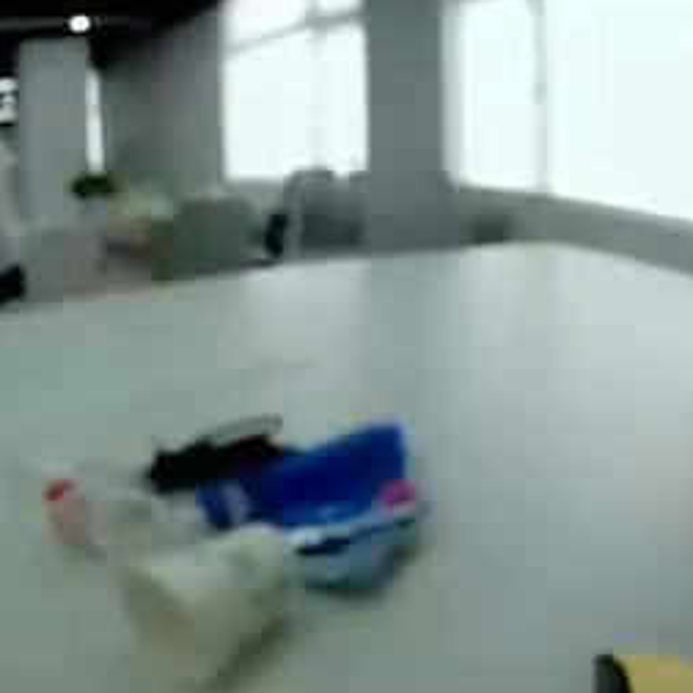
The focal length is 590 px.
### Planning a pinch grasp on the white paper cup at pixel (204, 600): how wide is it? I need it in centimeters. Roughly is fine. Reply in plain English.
The estimated width of the white paper cup at pixel (204, 600) is 6 cm.

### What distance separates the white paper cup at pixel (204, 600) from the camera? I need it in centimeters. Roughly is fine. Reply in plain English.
Relative to the camera, the white paper cup at pixel (204, 600) sits at a depth of 27 cm.

